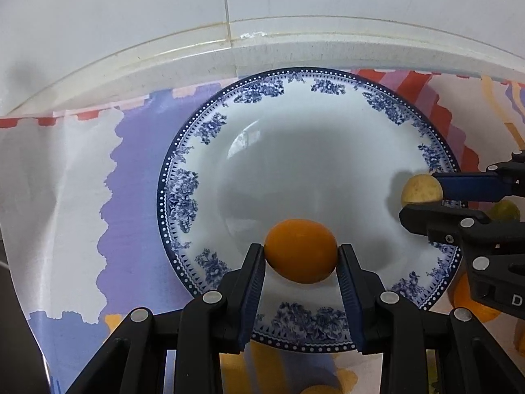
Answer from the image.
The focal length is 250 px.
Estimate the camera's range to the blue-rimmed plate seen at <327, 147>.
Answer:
17.9 cm
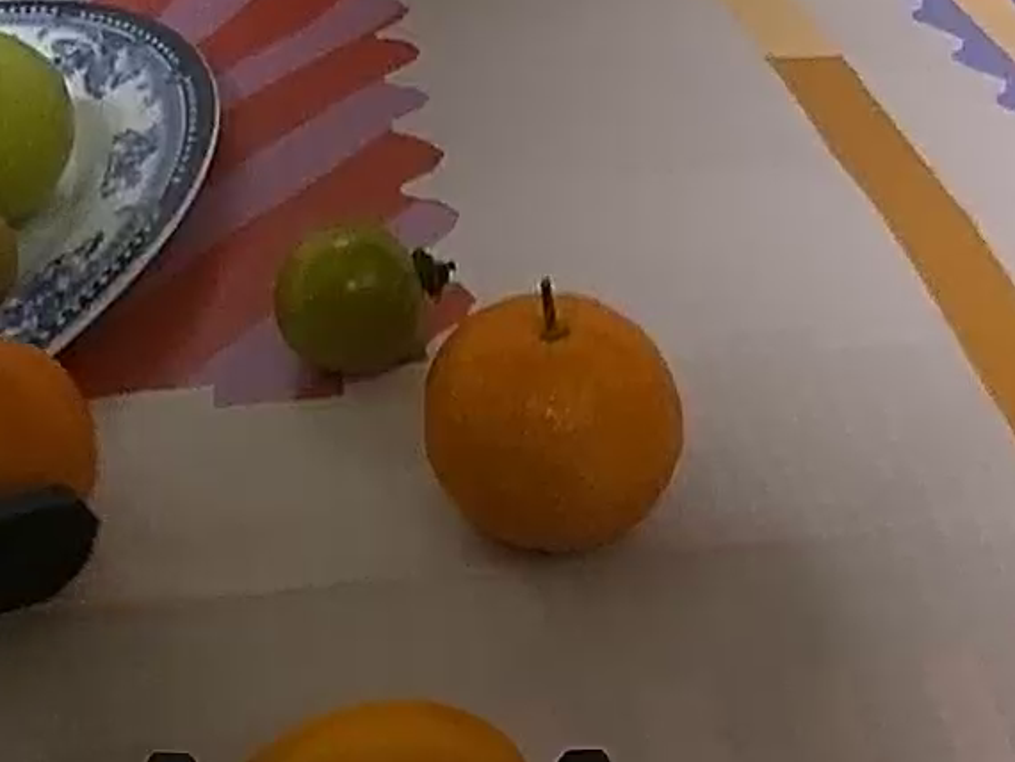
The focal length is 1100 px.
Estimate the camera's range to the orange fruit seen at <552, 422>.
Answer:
15.2 cm
